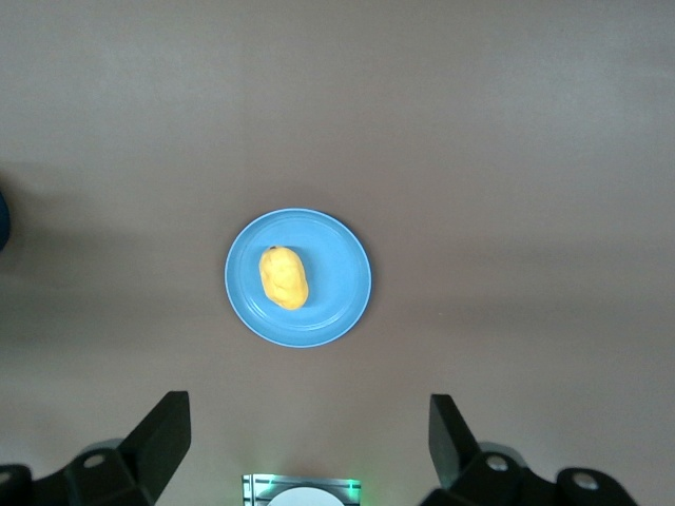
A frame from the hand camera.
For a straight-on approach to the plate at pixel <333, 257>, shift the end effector 0.2 inches to the right and 0.4 inches up.
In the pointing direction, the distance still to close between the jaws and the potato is 13.8 inches.
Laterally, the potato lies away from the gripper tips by 2.3 inches to the left.
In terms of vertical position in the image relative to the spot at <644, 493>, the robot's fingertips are further up.
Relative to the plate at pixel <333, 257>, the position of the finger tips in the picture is lower.
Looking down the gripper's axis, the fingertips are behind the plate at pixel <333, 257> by 15.6 inches.
